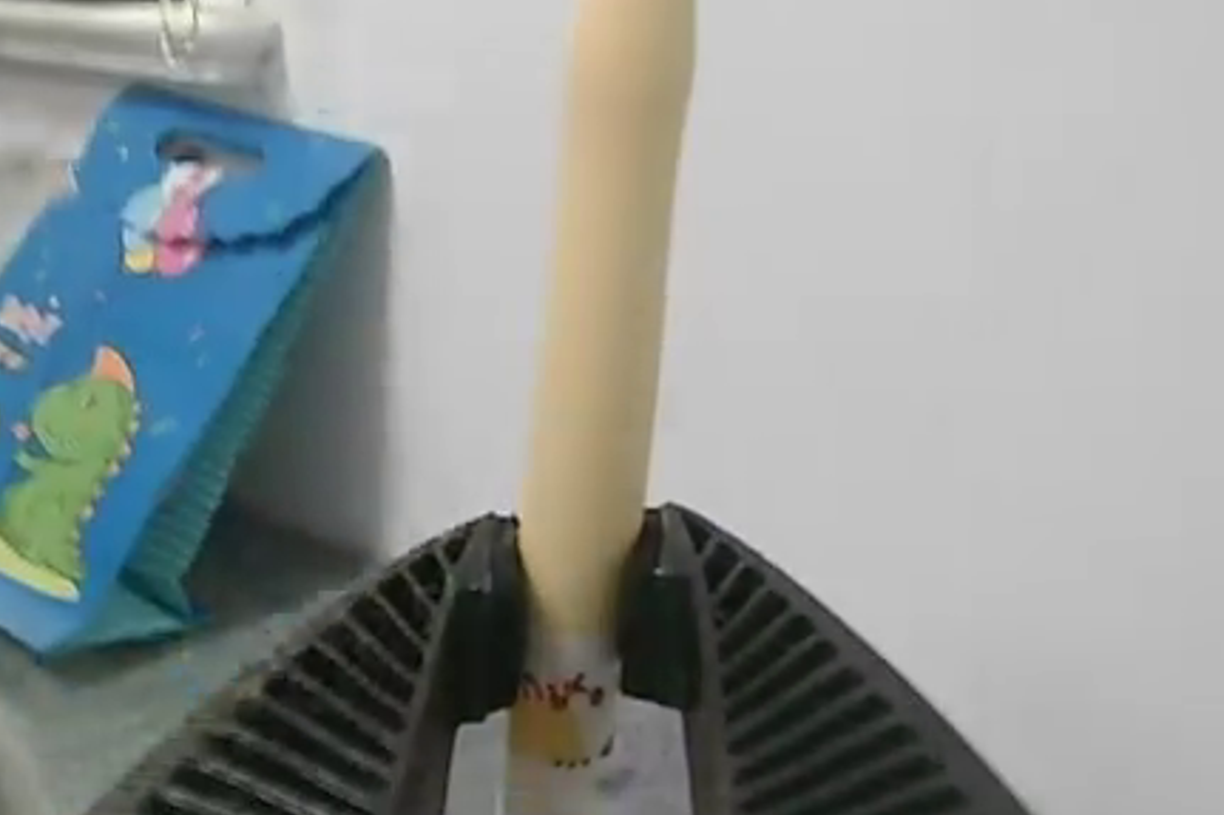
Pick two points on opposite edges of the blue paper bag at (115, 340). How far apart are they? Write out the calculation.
True span ~ 26.9 cm
Endpoints: (0, 627), (211, 106)
Span in the image = sqrt((211 - 0)**2 + (627 - 106)**2) = 562 px
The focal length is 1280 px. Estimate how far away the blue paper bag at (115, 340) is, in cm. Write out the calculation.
Depth = focal length * true span / span in the image = 1280 * 26.9 / 562 = 61.3 cm
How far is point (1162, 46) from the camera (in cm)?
42.5
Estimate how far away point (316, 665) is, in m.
0.098
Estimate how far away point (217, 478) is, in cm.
57.6
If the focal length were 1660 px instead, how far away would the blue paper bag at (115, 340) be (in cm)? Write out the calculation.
Depth = focal length * true span / span in the image = 1660 * 26.9 / 562 = 79.5 cm
